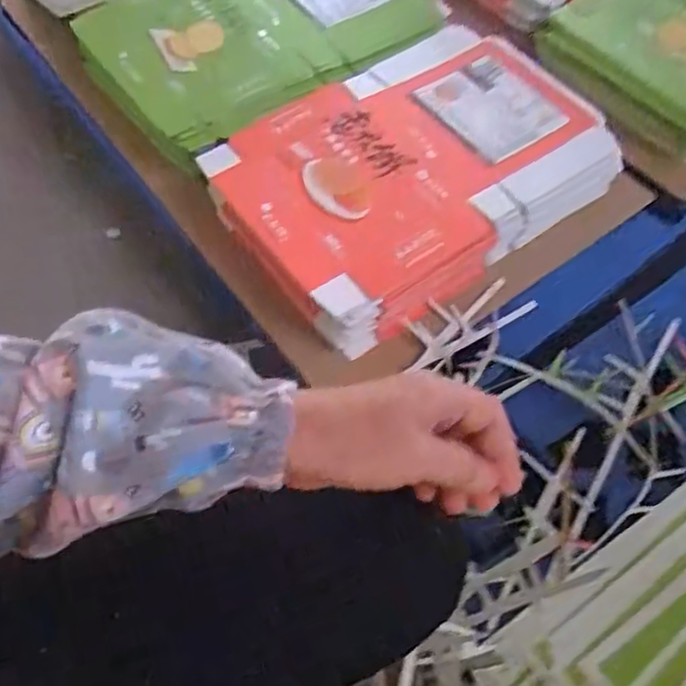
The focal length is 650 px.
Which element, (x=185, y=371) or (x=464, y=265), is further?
(x=464, y=265)

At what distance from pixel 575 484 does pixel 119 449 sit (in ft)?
1.774

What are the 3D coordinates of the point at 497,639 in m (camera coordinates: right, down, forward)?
(0.139, 0.267, 0.586)

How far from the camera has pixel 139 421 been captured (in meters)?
0.296

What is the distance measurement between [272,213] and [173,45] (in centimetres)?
35.2

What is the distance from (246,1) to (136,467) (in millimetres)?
877

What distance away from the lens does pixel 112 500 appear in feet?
0.935

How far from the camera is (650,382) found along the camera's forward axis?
74.5 centimetres

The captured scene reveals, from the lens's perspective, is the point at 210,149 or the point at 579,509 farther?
the point at 210,149

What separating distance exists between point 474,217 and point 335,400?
0.490 meters

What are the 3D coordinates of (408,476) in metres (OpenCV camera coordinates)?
(0.031, 0.064, 0.310)

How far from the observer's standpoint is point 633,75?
938 millimetres

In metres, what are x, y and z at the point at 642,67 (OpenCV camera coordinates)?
(0.431, -0.398, 0.939)

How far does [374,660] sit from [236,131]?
64.7 centimetres

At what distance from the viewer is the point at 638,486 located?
0.699 metres

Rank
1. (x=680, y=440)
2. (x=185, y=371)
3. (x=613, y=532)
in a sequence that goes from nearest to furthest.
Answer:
1. (x=185, y=371)
2. (x=613, y=532)
3. (x=680, y=440)

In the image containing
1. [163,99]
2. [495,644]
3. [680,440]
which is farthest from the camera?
[163,99]

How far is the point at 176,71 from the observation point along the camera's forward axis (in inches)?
35.24

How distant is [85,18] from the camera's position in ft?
3.192

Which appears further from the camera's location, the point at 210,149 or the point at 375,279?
the point at 210,149

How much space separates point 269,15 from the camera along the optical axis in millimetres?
908

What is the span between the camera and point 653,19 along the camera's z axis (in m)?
0.971

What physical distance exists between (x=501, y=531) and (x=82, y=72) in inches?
35.61
